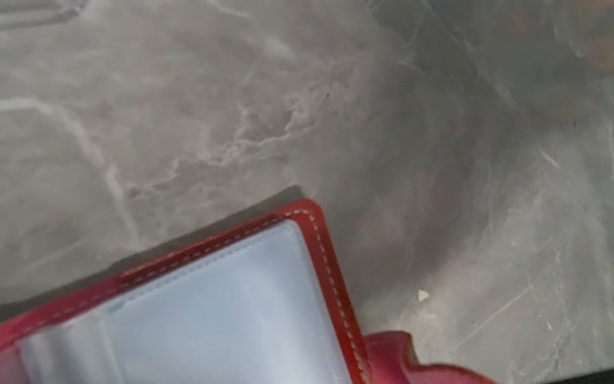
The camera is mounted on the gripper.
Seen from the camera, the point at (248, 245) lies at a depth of 116 mm.
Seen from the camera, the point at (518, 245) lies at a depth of 214 mm.
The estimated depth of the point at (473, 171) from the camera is 197 mm.
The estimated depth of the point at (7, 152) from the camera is 83 mm.
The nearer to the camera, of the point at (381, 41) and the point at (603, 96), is the point at (381, 41).
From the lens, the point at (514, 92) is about 230 mm away.
